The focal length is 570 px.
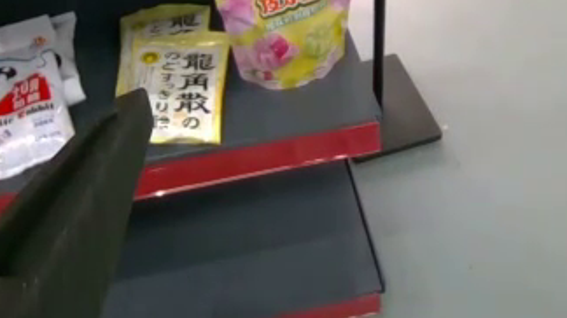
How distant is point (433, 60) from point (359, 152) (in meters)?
0.858

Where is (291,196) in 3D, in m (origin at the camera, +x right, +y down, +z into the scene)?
(0.021, 0.076, 1.153)

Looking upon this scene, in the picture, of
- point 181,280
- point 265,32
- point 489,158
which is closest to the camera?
point 265,32

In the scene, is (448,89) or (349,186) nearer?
(349,186)

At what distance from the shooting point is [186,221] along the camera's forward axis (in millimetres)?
1137

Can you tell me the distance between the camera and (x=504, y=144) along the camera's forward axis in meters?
1.320

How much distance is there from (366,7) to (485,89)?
411 millimetres

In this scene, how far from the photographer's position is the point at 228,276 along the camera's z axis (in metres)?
1.076

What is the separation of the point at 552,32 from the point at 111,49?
1223 mm

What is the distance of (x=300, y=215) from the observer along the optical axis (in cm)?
113.0

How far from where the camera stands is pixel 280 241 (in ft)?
3.623

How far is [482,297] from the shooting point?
111.1 centimetres

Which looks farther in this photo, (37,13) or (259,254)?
(259,254)

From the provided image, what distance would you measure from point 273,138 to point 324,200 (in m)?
0.451

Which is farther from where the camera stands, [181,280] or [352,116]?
[181,280]

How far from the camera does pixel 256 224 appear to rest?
1.126 metres

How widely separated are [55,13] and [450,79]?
96.6 centimetres

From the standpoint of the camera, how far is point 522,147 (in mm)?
1314

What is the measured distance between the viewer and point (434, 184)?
126.6 cm

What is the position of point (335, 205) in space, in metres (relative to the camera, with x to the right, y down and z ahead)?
(0.107, 0.092, 1.137)

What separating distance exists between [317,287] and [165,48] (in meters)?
0.515

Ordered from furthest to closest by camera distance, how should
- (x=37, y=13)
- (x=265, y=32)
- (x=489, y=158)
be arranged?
(x=489, y=158)
(x=37, y=13)
(x=265, y=32)

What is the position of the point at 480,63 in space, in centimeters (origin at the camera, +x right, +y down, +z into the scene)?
(52.6, -25.1, 148.0)
